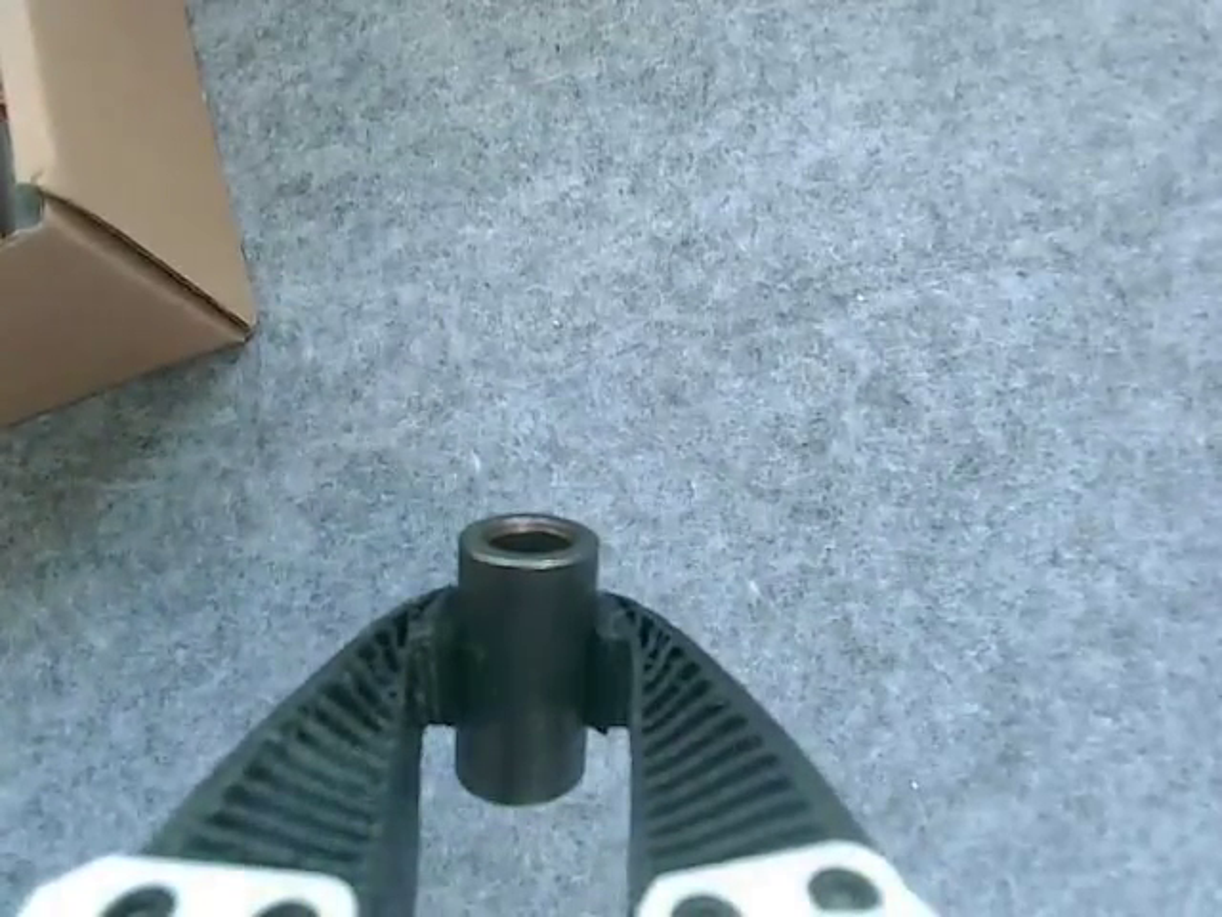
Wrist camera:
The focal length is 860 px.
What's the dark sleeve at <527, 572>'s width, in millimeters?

19 mm

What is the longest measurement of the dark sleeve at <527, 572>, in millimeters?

40 mm

